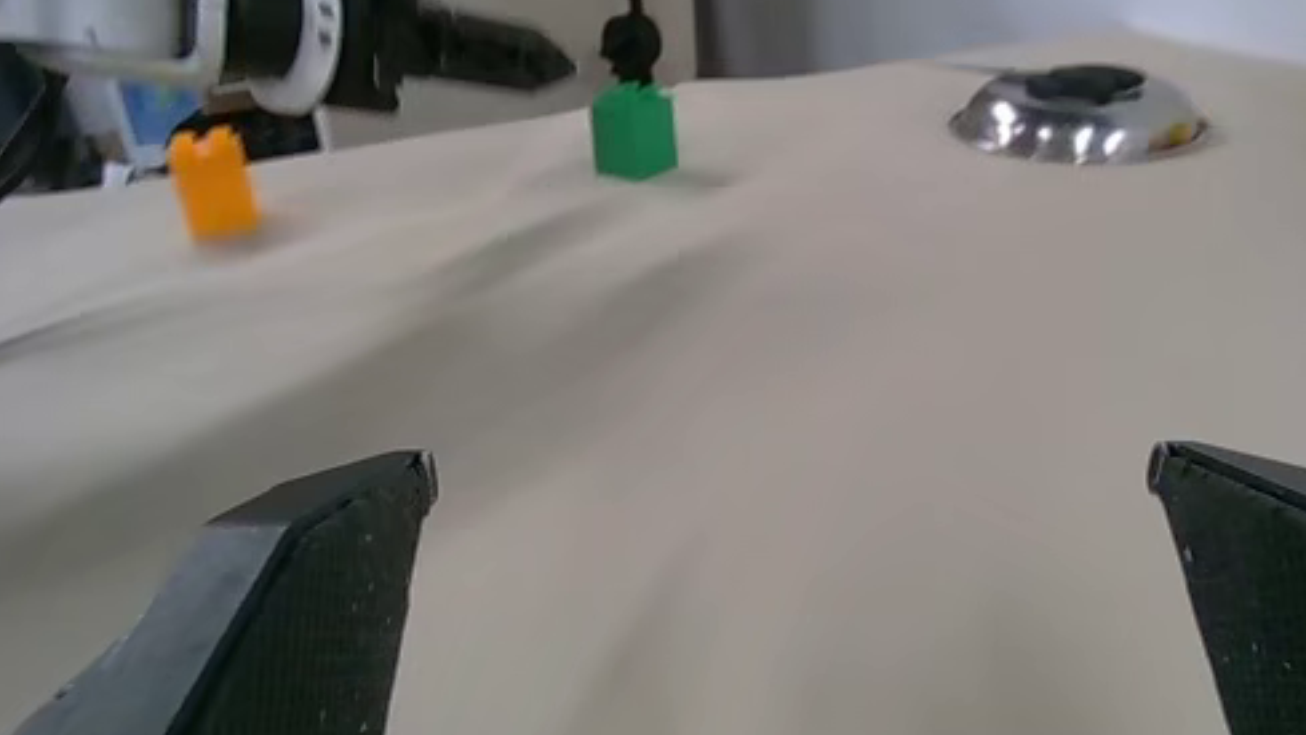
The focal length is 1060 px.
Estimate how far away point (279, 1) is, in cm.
36.0
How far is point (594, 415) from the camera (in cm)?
33.5
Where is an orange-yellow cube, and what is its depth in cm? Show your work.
Position in the image: (214, 183)
Opposite edges: (197, 128), (228, 241)
Apparent size = sqrt((228 - 197)**2 + (241 - 128)**2) = 117 px
True size ~ 5.4 cm
Depth = focal length * true size / apparent size = 1060 * 5.4 / 117 = 48.9 cm
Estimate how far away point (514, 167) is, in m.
0.571
